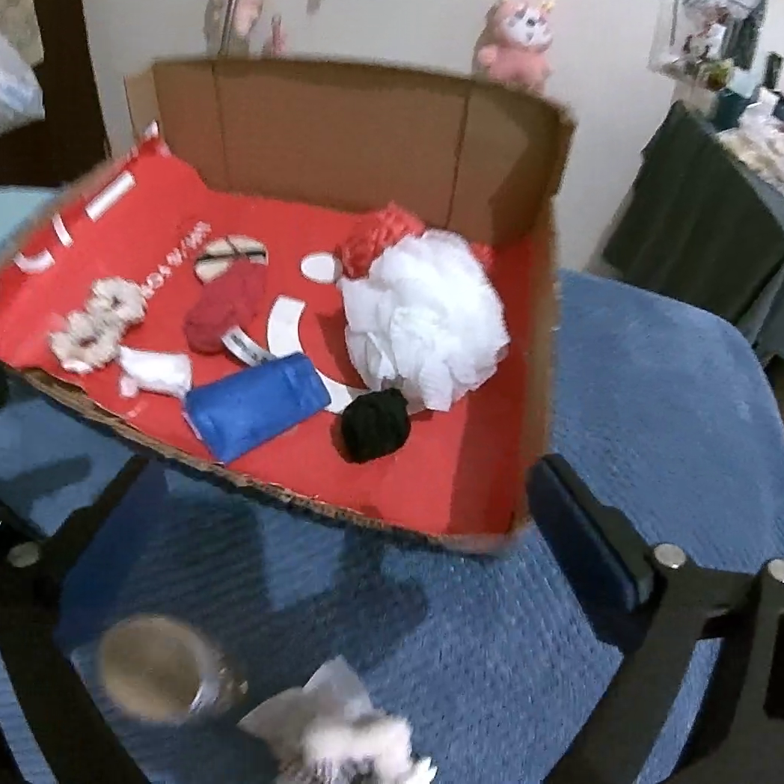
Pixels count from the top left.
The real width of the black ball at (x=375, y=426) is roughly 0.036 m.
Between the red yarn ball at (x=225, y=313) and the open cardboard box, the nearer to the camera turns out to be the red yarn ball.
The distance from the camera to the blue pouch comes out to 0.242 m.
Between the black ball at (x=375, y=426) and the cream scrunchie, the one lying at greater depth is the cream scrunchie.
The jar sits 0.107 m from the camera.
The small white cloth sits 0.248 m from the camera.
